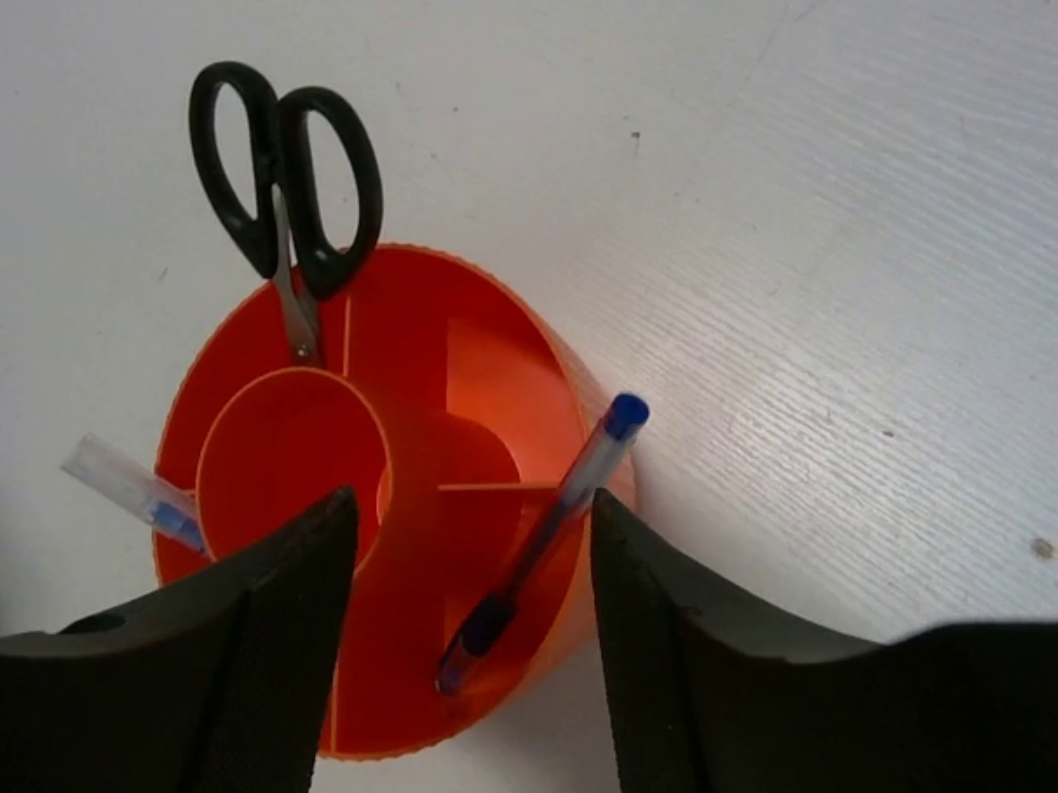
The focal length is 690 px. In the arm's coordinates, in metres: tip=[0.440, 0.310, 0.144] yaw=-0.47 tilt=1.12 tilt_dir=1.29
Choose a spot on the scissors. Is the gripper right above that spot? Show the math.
Scissors: pixel (283, 166)
Spot straight below the gripper: (535, 518)
Error right in the image ≈ -0.054 m
Error up in the image ≈ 0.090 m
Image right, in the arm's axes = (cos(yaw), sin(yaw)) = (cos(-0.47), sin(-0.47)) = (0.892, -0.453)
Image up, in the arm's axes = (-sin(yaw), cos(yaw)) = (0.453, 0.892)
Move = error right × image right + error up × image up = -0.054 × (0.892, -0.453) + 0.090 × (0.453, 0.892) = (-0.007, 0.105) m
Target = tip + move = (0.440, 0.310) + (-0.007, 0.105) = (0.433, 0.415) m
Distance to move = √((-0.007)² + 0.105²) = 0.105 m
Lined up (within 0.02 m)? 0.105 ≥ 0.02, so no
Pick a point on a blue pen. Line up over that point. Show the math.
Blue pen: pixel (544, 541)
Spot straight below the gripper: (535, 518)
Error right in the image ≈ 0.006 m
Error up in the image ≈ -0.007 m
Image right, in the arm's axes = (cos(yaw), sin(yaw)) = (cos(-0.47), sin(-0.47)) = (0.892, -0.453)
Image up, in the arm's axes = (-sin(yaw), cos(yaw)) = (0.453, 0.892)
Move = error right × image right + error up × image up = 0.006 × (0.892, -0.453) + (-0.007) × (0.453, 0.892) = (0.002, -0.009) m
Target = tip + move = (0.440, 0.310) + (0.002, -0.009) = (0.442, 0.301) m
Distance to move = √(0.002² + (-0.009)²) = 0.009 m
Already lined up (within 0.02 m)? 0.009 < 0.02, so yes
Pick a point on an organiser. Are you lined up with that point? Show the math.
Organiser: pixel (413, 262)
Spot straight below the gripper: (535, 518)
Error right in the image ≈ -0.034 m
Error up in the image ≈ 0.076 m
Image right, in the arm's axes = (cos(yaw), sin(yaw)) = (cos(-0.47), sin(-0.47)) = (0.892, -0.453)
Image up, in the arm's axes = (-sin(yaw), cos(yaw)) = (0.453, 0.892)
Move = error right × image right + error up × image up = -0.034 × (0.892, -0.453) + 0.076 × (0.453, 0.892) = (0.004, 0.083) m
Target = tip + move = (0.440, 0.310) + (0.004, 0.083) = (0.444, 0.393) m
Distance to move = √(0.004² + 0.083²) = 0.083 m
Lined up (within 0.02 m)? 0.083 ≥ 0.02, so no
